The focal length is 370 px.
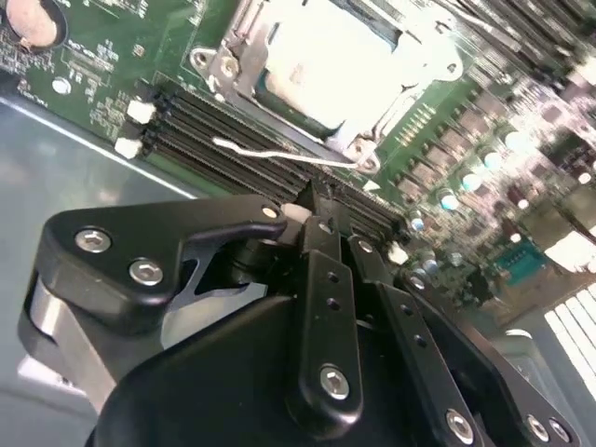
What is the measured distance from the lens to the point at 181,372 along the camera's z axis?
0.194 ft

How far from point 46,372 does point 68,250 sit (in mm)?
67

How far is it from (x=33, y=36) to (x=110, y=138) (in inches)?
2.02

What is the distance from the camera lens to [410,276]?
4.72 inches

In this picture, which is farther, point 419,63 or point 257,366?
point 419,63

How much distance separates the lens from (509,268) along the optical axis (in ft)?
0.707

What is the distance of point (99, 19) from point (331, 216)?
0.130 metres

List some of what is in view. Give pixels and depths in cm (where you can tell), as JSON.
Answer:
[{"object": "silvery cpu cover", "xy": [233, 57], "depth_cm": 15.6}, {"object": "thin wire locking lever", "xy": [279, 155]}]

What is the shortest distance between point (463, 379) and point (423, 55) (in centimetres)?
12.5

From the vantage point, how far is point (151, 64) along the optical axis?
16.5cm

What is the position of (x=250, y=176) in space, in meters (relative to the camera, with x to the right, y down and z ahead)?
(-0.024, -0.024, 0.195)

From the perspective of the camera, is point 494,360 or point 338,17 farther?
point 338,17

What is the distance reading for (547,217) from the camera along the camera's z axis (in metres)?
0.189

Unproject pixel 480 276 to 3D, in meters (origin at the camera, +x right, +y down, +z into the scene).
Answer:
(0.111, 0.033, 0.222)

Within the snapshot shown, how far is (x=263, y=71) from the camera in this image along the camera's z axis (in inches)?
6.21

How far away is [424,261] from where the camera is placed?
0.711 feet

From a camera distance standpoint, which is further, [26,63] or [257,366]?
[26,63]

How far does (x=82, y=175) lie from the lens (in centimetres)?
16.8
